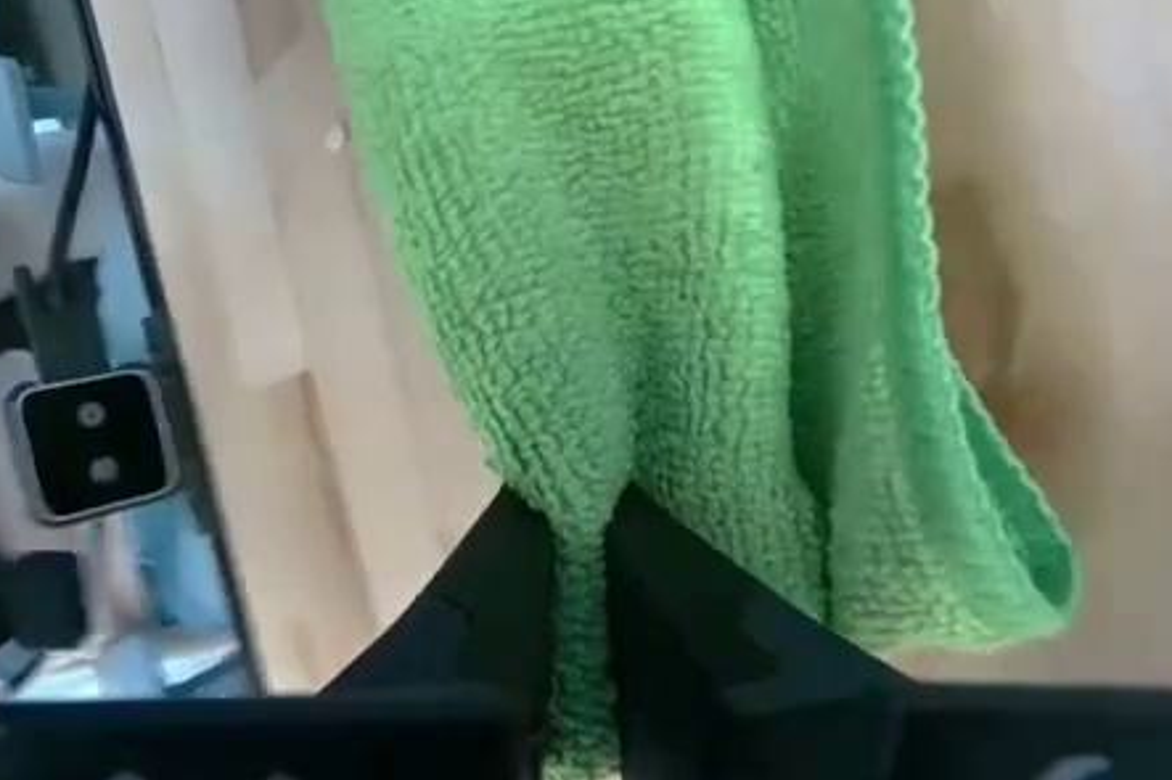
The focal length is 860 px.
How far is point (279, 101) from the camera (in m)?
0.206
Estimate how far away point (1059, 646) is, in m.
0.093
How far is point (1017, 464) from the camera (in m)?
0.089
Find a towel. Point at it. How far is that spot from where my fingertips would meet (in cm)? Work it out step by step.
Where the fingertips would meet: at (573, 519), depth ≈ 10.9 cm
Towel: at (638, 239), depth ≈ 10.2 cm
Forward = object depth − fingertip depth = 10.2 − 10.9 = -0.7 cm
Right of the fingertips ≈ 0.7 cm
Down from the fingertips ≈ -3.4 cm
Total distance = √(forward² + right² + down²) = √((-0.7)² + 0.7² + (-3.4)²) = 3.5 cm
